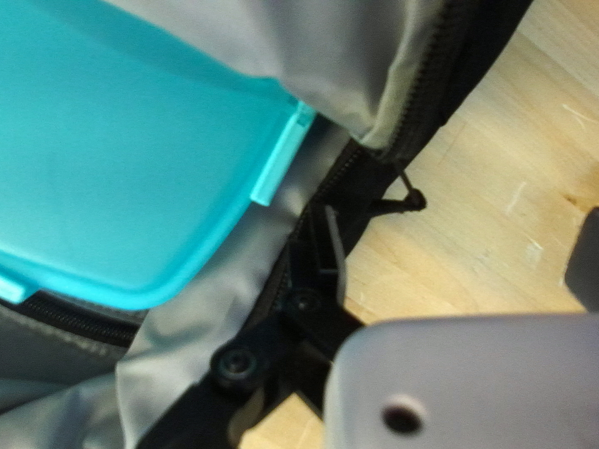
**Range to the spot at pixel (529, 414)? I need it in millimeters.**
65 millimeters

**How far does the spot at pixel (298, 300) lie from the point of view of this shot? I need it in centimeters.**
10.5 centimeters

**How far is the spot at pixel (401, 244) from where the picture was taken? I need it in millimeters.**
235 millimeters

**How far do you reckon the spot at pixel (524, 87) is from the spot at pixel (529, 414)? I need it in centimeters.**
22.4 centimeters

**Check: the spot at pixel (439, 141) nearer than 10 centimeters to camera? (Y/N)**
N

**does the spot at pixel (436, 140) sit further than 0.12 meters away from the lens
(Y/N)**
Y

